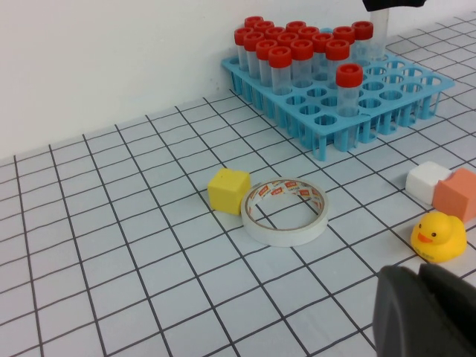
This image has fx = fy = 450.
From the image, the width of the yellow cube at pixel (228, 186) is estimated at 0.04 m.
